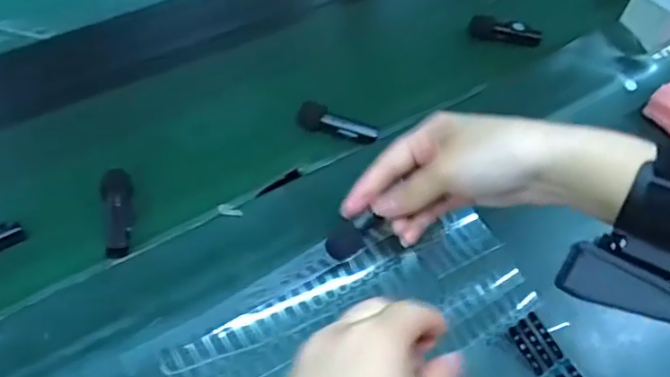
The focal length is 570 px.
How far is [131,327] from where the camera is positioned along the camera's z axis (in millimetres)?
339

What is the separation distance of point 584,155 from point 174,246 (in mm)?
250

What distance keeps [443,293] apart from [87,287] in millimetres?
223

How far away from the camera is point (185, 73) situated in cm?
55.5

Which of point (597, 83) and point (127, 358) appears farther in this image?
point (597, 83)

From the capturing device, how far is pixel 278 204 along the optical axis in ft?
1.294

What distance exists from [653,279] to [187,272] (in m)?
0.263

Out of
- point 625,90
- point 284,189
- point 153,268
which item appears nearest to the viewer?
point 153,268

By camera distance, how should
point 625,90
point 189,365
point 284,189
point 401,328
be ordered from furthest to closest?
point 625,90 > point 284,189 > point 189,365 > point 401,328

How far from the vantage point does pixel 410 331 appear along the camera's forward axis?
22.4 centimetres

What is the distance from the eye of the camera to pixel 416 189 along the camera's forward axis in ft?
1.050

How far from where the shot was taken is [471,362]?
34.5 centimetres

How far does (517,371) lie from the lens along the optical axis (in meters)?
0.344

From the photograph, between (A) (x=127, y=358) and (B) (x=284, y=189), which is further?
(B) (x=284, y=189)

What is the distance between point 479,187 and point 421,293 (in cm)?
8.8

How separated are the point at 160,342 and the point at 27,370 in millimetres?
74

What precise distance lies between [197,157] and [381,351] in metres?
0.300

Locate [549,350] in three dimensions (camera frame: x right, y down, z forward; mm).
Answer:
(131, 99, 350)

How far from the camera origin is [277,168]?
17.15 inches

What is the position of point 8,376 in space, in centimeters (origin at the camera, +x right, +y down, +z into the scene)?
(-18.3, 10.5, 32.0)

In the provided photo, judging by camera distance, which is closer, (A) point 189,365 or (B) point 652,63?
(A) point 189,365

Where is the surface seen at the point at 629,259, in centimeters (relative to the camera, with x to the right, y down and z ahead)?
(14.9, 3.6, 28.9)

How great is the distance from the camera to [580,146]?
283 millimetres
